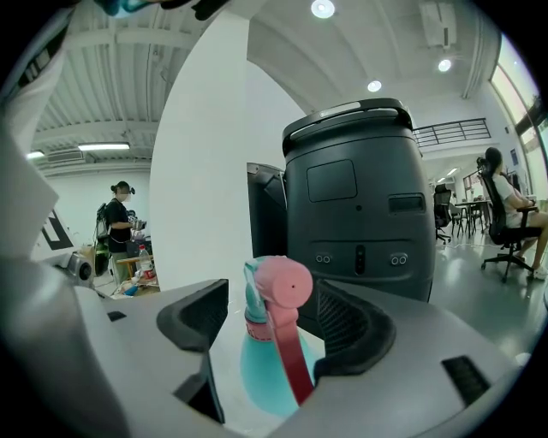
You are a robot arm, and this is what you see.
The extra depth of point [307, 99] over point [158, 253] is three hundred forty-four centimetres.
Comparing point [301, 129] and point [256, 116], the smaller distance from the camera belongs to point [301, 129].
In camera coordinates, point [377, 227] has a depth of thirty-one centimetres.
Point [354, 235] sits thirty-four centimetres from the camera.
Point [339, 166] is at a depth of thirty-six centimetres.
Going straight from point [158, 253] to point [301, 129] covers fifty-three centimetres.
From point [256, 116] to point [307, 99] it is three hundred ninety-five centimetres.
